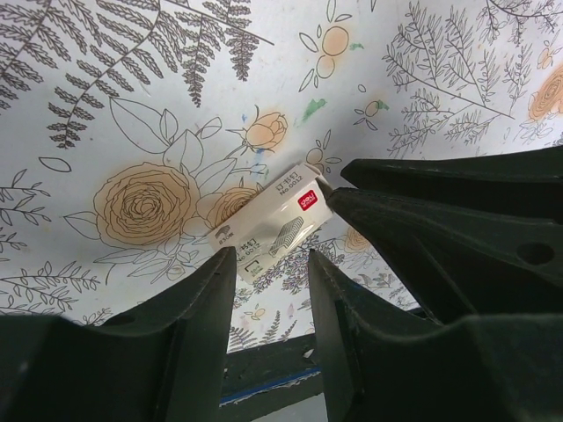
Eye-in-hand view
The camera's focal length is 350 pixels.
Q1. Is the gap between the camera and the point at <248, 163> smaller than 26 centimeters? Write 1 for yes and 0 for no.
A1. 1

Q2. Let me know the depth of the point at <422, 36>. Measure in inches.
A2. About 6 inches.

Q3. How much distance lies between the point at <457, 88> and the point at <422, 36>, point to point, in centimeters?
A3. About 5 centimeters.

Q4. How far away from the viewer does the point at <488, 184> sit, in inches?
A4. About 5 inches.

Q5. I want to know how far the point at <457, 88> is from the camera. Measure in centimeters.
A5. About 19 centimeters.

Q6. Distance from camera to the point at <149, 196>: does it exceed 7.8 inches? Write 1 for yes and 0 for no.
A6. 0

